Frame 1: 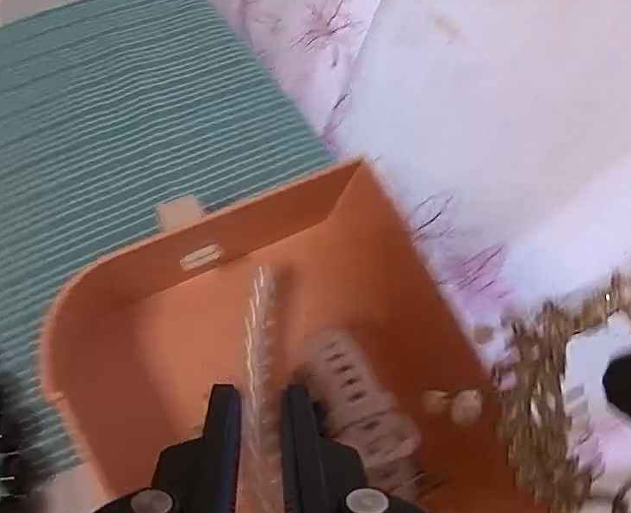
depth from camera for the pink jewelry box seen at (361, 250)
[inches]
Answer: 8.9 in
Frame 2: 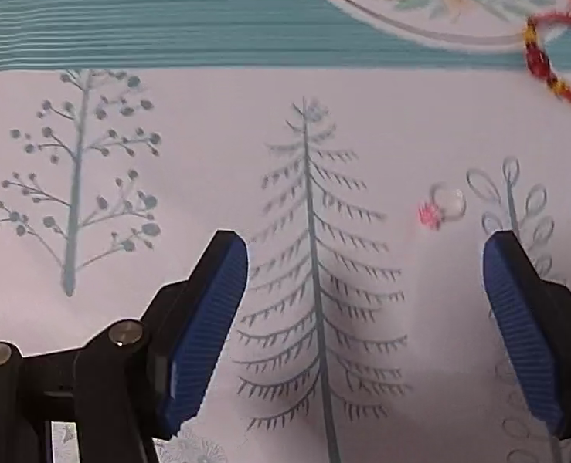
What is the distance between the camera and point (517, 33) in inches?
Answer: 8.4 in
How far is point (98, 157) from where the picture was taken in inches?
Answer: 7.7 in
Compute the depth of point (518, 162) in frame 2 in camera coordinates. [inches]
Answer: 7.6 in
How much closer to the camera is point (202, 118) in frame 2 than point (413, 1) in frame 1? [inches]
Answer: 3.2 in
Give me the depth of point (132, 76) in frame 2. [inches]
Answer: 8.2 in
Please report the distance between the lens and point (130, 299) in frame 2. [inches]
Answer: 7.1 in
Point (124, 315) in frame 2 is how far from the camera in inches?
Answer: 7.0 in
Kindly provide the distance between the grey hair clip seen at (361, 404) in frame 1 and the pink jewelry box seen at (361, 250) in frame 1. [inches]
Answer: 2.6 in
